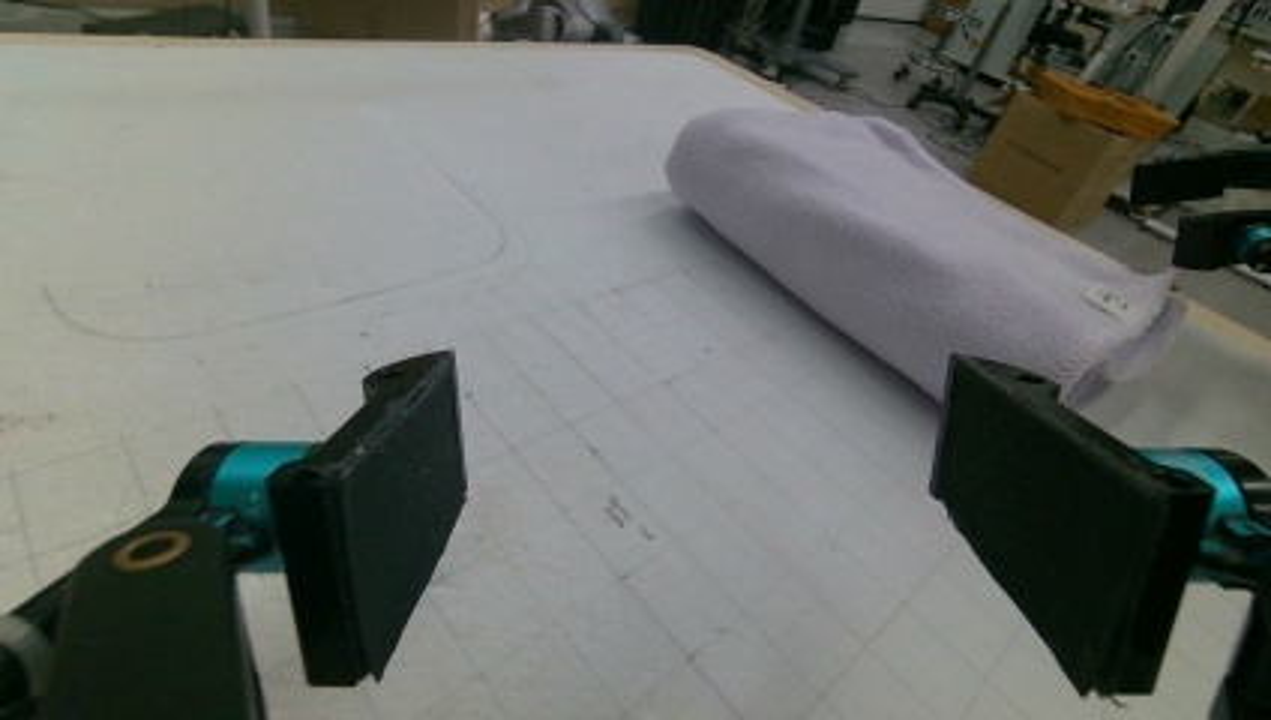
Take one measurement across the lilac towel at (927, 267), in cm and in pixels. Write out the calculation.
Physical size ~ 20.1 cm
Opposite edges: (680, 134), (1129, 376)
Apparent size = sqrt((1129 - 680)**2 + (376 - 134)**2) = 510 px
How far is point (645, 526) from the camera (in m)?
0.17
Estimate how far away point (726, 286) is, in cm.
27.5
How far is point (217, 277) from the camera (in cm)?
20.4
